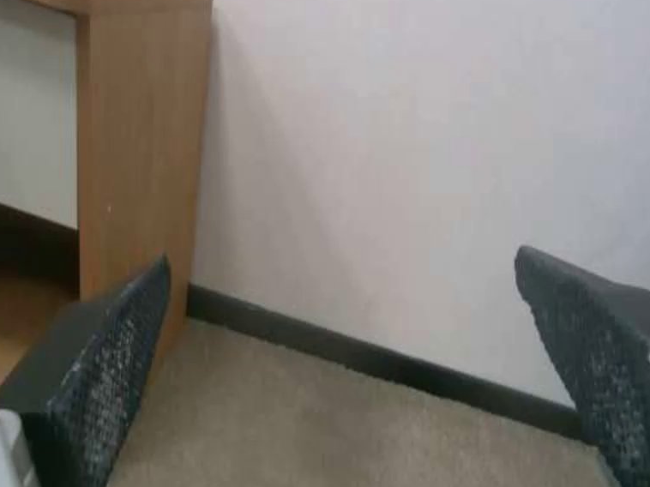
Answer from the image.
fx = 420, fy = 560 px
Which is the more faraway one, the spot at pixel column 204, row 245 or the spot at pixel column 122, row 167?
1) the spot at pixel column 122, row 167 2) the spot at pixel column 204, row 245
2) the spot at pixel column 204, row 245
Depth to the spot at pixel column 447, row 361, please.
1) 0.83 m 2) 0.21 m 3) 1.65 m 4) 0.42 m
1) 0.83 m
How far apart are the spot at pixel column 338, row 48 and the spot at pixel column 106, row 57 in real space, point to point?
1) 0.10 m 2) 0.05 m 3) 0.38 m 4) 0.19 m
3) 0.38 m
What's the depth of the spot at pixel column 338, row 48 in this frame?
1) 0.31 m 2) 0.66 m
2) 0.66 m
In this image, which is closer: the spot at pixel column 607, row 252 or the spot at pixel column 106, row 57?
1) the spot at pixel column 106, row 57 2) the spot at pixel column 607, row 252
1) the spot at pixel column 106, row 57
